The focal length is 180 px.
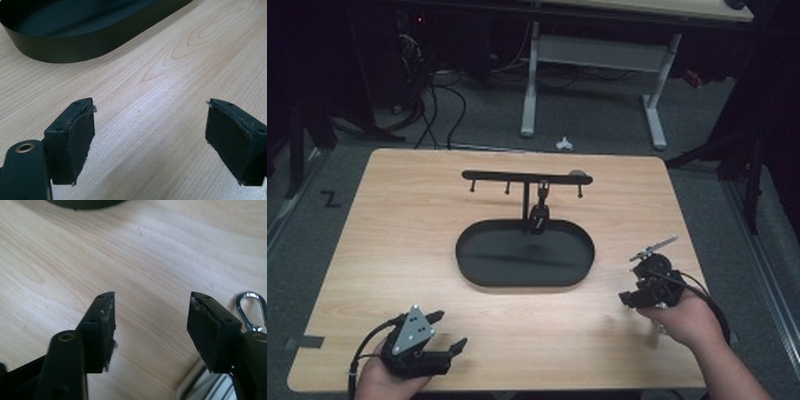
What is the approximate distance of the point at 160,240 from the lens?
0.15m

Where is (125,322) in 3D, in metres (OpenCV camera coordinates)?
(-0.006, 0.019, 0.150)

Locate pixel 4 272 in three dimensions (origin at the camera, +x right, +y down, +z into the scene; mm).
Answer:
(-111, -24, 157)

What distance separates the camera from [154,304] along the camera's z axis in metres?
0.15

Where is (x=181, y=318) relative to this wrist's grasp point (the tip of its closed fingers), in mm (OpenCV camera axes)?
(28, 7, 36)

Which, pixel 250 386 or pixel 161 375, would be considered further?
pixel 161 375

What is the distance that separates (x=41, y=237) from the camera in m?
0.16

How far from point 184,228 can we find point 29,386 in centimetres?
15.0

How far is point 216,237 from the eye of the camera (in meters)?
0.15

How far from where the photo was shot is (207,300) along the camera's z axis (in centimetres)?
9.2

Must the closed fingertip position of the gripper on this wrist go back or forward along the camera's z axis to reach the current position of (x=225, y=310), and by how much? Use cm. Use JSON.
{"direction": "back", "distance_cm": 3.1}

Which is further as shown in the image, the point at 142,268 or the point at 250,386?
the point at 142,268

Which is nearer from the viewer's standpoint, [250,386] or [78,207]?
[250,386]

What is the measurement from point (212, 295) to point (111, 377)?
107 millimetres

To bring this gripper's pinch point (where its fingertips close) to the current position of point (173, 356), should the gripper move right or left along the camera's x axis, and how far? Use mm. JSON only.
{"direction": "right", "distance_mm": 22}

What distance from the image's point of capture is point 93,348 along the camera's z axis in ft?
0.25

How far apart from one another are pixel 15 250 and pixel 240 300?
193mm

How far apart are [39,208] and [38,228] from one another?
1.7 centimetres

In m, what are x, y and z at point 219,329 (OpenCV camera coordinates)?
(0.035, 0.012, 0.072)

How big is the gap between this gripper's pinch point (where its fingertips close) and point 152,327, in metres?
0.04

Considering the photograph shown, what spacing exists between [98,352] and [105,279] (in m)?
0.09

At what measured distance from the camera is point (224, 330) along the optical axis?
0.07m

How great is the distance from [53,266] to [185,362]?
136 millimetres

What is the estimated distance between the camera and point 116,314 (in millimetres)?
150

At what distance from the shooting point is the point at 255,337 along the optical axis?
0.07m
